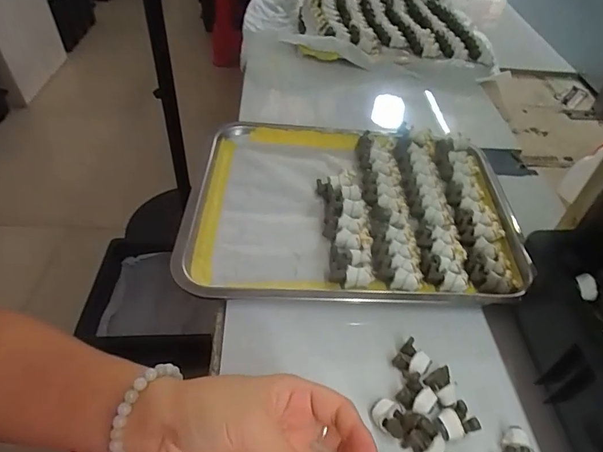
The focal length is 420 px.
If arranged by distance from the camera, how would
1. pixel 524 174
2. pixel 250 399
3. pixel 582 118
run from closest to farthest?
pixel 250 399
pixel 524 174
pixel 582 118

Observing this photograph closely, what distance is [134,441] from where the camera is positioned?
268 millimetres

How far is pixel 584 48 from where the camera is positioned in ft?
3.460

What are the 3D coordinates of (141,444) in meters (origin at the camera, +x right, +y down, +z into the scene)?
(-0.093, 0.129, 0.266)

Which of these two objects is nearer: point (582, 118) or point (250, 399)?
point (250, 399)

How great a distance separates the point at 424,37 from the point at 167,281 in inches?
37.38

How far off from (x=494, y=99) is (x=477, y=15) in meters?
0.565

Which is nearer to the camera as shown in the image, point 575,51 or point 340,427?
point 340,427

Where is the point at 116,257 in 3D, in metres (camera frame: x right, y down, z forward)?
(-0.518, 0.087, 1.271)

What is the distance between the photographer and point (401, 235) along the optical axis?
423 millimetres

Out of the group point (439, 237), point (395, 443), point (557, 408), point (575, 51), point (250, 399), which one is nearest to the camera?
point (250, 399)

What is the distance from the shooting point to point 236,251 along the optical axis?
0.427m

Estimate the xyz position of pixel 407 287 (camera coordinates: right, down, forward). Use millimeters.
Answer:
(99, 57, 385)

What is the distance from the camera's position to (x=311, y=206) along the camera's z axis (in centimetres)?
46.2

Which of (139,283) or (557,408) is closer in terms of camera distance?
(557,408)

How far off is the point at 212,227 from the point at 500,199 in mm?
313

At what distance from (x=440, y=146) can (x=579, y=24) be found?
0.864 m

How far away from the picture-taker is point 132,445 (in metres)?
0.270

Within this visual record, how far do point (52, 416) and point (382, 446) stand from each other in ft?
0.723

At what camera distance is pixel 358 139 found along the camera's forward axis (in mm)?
545

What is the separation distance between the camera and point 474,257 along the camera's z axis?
40.9 centimetres

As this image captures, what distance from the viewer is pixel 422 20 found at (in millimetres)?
805

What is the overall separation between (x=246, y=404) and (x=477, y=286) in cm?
25.2
